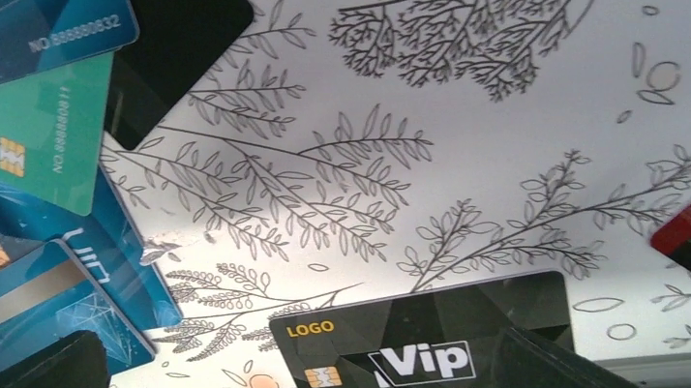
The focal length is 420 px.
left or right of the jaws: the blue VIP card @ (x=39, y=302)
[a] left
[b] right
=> a
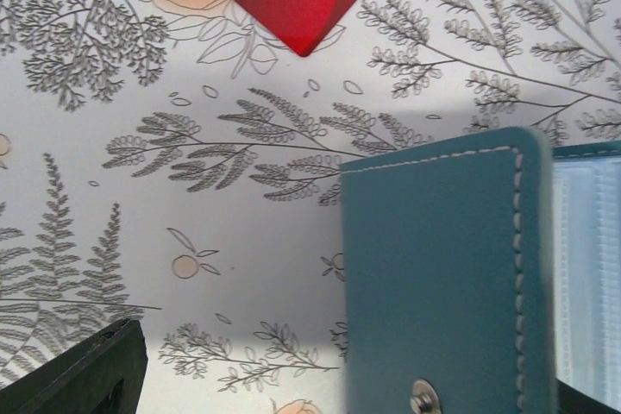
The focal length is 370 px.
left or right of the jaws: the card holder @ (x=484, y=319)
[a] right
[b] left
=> a
